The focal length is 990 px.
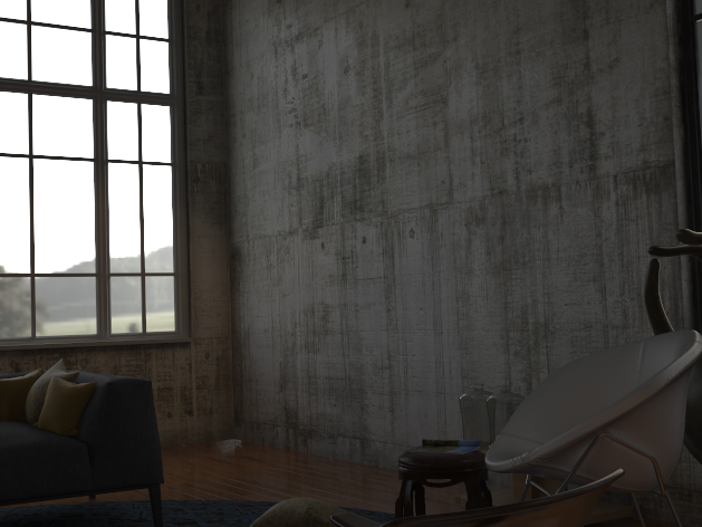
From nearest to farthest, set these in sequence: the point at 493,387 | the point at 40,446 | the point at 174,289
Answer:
1. the point at 40,446
2. the point at 493,387
3. the point at 174,289

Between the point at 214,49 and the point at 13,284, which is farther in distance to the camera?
the point at 214,49

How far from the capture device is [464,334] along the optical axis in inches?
258

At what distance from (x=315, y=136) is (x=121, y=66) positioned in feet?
7.17

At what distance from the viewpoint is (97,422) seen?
5.24 meters

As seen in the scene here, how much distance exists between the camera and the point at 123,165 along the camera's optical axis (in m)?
9.01

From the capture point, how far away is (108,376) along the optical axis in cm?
544

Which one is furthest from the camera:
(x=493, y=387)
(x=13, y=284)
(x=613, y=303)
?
(x=13, y=284)

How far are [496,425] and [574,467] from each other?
2082 mm

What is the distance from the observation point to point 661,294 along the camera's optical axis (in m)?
5.23

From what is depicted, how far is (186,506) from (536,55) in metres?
3.46

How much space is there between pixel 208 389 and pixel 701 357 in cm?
572

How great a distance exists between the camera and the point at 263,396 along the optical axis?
888 cm

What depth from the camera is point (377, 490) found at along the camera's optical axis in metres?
6.38

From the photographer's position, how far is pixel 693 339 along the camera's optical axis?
11.6ft

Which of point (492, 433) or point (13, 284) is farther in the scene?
point (13, 284)

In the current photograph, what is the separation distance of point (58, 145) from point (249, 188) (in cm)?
174

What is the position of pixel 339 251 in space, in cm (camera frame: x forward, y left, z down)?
(782, 9, -9)

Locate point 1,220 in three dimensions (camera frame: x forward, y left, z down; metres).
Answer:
(8.37, 2.99, -0.37)

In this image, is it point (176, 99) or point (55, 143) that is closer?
point (55, 143)

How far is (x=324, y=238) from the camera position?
26.3ft

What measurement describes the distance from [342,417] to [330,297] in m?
0.95

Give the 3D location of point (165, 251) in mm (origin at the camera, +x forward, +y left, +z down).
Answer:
(9182, 1729, -110)
